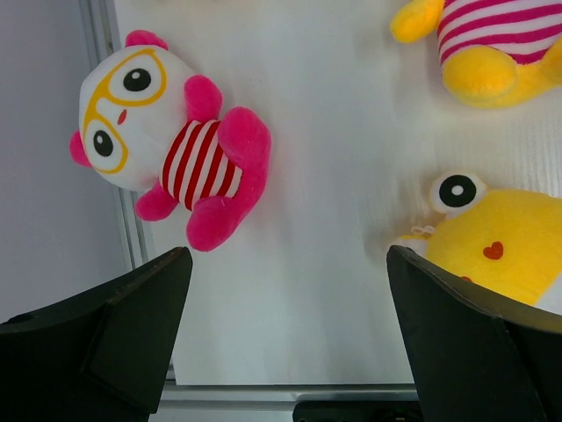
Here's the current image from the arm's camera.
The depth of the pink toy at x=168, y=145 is 27.1 cm.
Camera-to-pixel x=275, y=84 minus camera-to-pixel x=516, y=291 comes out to 11.3 cm.
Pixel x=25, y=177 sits 32.0 cm from the camera.
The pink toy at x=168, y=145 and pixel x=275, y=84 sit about 11.4 cm from each other.
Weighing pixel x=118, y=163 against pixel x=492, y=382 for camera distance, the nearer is pixel x=492, y=382.
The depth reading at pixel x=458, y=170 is 28.3 cm.
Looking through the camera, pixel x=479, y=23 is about 21.7 cm away.
